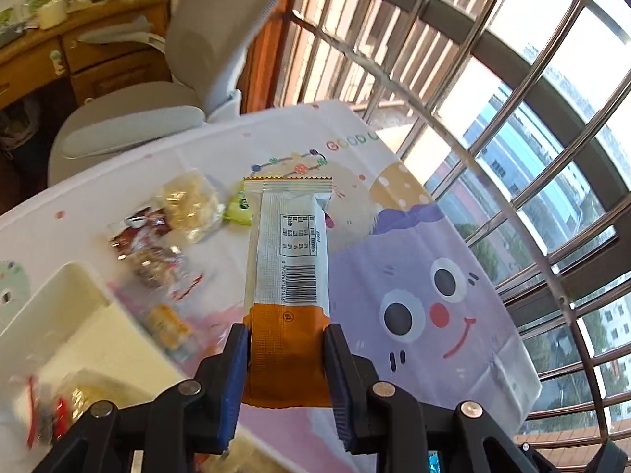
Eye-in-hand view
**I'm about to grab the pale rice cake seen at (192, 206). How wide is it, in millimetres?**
66 millimetres

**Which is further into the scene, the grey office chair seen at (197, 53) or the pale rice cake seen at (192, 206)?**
the grey office chair

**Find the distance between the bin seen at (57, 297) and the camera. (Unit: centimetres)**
21.5 centimetres

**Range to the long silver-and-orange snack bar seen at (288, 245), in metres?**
0.150 metres

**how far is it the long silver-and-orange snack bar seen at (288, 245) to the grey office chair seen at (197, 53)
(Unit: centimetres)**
65.1 centimetres

